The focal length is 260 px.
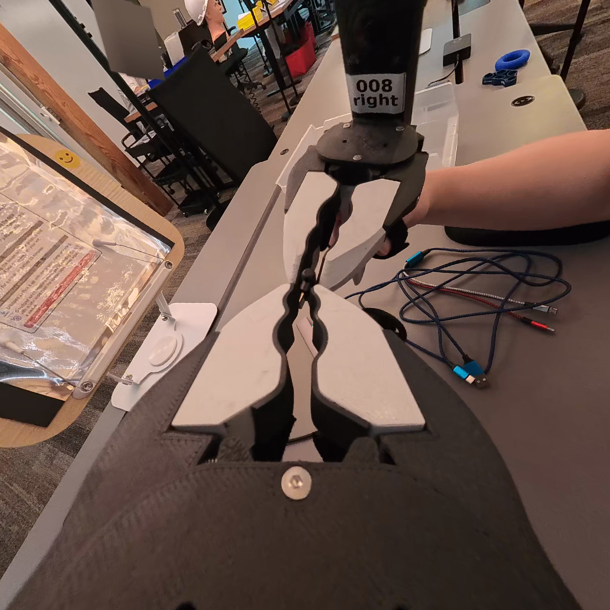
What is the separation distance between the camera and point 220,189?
101.93 inches

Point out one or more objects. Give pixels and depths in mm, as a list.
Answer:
- hub [304, 329]: 402 mm
- grey table [540, 426]: 239 mm

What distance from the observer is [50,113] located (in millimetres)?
2045

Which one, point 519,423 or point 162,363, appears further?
point 162,363

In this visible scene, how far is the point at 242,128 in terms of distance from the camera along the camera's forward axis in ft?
3.37

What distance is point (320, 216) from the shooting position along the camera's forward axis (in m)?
0.17

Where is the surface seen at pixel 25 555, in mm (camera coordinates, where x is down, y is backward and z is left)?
(365, -373, 408)

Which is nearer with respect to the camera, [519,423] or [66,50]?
[519,423]

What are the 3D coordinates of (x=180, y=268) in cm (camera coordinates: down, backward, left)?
(-30.1, -209.8, 101.9)

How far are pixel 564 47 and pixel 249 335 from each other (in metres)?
2.87

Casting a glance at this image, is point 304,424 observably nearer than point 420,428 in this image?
No

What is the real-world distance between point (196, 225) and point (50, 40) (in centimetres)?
382.7

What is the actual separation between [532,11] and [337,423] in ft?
12.00

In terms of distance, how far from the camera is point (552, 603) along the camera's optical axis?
4.0 cm

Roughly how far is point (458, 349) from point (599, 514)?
15.4 centimetres

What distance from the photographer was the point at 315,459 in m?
0.30

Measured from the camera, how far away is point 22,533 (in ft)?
4.24

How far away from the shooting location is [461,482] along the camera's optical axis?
0.05 metres
